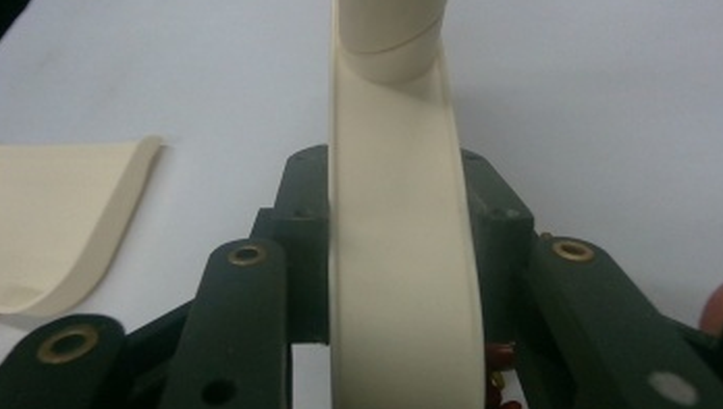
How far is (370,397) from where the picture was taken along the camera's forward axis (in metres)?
0.07

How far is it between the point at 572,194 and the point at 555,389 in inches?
3.99

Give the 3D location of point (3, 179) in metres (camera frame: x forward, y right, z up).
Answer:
(0.283, -0.231, 0.016)

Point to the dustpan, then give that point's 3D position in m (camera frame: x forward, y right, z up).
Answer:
[38,221], at (0.251, -0.184, -0.009)

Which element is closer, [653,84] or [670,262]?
[670,262]

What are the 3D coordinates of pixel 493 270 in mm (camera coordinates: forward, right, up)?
(80, 23, -12)

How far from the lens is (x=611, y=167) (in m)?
0.15

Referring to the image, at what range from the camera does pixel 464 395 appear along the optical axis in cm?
7.1

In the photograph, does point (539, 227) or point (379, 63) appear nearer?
point (379, 63)

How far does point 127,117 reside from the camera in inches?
10.65

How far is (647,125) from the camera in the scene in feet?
0.52

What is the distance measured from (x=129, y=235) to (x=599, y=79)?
0.22m

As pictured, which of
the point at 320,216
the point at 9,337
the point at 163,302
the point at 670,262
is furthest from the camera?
the point at 9,337

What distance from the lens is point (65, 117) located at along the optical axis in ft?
0.97

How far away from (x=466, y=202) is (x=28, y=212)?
276 millimetres

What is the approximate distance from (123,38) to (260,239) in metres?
0.32

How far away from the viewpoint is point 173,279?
0.20 m

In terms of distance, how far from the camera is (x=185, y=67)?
273mm
